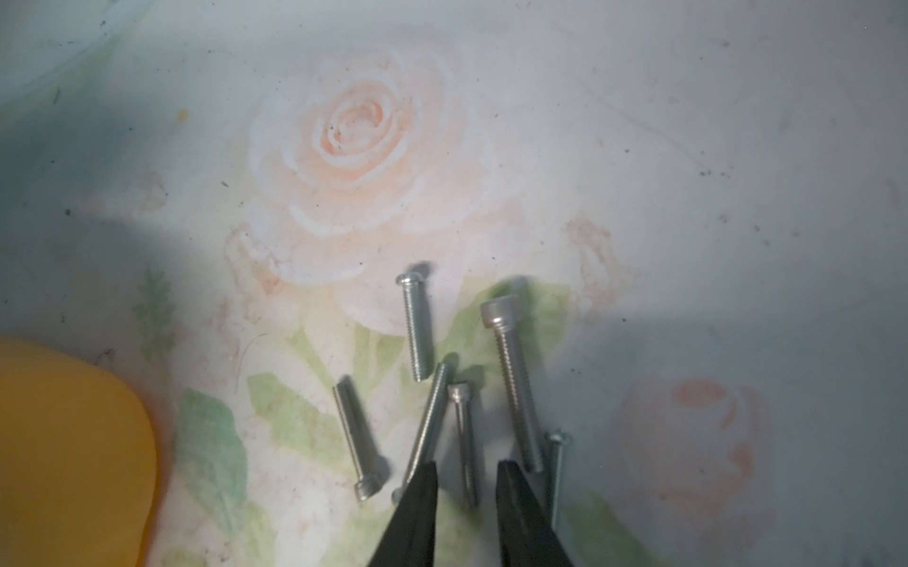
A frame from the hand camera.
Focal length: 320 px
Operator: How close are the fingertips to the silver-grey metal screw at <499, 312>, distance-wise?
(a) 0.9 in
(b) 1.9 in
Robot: (b)
